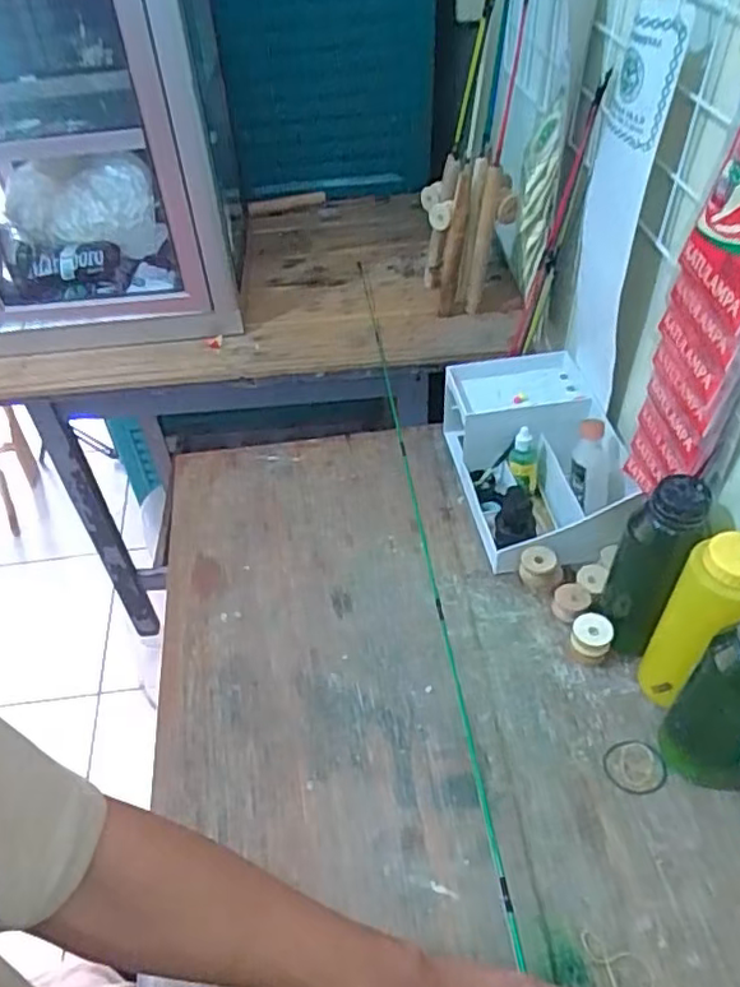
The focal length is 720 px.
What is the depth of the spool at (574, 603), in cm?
69.7
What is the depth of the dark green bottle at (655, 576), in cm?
61.2
